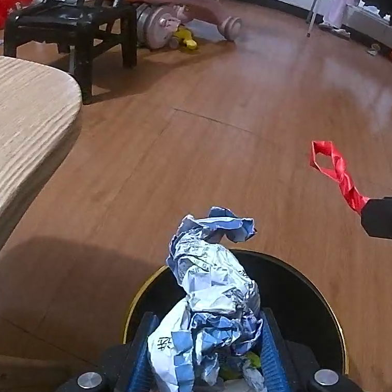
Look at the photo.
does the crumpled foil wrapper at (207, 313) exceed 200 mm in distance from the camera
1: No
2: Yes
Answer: 1: No
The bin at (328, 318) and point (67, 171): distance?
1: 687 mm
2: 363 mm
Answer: 1: 687 mm
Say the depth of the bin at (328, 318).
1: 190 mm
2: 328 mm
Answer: 2: 328 mm
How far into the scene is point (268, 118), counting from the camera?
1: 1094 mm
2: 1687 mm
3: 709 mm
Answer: 1: 1094 mm
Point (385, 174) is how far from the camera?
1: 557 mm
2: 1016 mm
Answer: 2: 1016 mm
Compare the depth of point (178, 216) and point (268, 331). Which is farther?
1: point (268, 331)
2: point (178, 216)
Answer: 2: point (178, 216)
